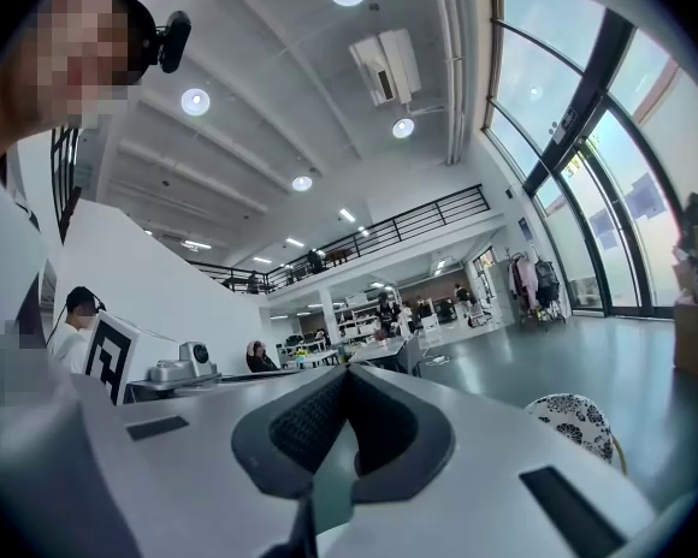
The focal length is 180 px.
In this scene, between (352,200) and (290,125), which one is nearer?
(290,125)

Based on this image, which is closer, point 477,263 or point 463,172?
point 463,172

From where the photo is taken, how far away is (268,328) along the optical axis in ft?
22.325

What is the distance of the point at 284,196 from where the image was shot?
20.287 feet

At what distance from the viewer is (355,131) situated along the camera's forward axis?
13.608 ft

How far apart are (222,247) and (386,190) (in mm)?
7391

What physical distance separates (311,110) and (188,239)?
6.788m

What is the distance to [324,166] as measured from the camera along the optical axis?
5253 millimetres

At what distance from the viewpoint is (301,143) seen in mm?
4189

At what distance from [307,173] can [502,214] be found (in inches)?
229.35

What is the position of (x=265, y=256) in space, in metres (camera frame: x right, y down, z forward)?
(-4.116, -1.091, 8.426)

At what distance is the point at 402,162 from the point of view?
4811 mm

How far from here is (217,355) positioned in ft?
8.742

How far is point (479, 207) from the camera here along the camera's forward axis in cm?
402.4

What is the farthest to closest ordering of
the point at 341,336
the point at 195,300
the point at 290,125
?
the point at 341,336 > the point at 290,125 > the point at 195,300

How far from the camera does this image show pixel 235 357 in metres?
2.995

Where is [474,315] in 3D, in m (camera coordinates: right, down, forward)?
(4.258, 1.255, 5.401)

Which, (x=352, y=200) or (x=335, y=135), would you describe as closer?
(x=335, y=135)

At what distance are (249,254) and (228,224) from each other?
1.520 metres

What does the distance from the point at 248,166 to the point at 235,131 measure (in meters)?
1.194

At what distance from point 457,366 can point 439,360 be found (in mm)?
535

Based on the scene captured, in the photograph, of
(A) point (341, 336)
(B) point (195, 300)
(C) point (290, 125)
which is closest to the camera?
(B) point (195, 300)

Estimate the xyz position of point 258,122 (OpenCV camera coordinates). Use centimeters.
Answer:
(-223.1, -386.3, 333.2)
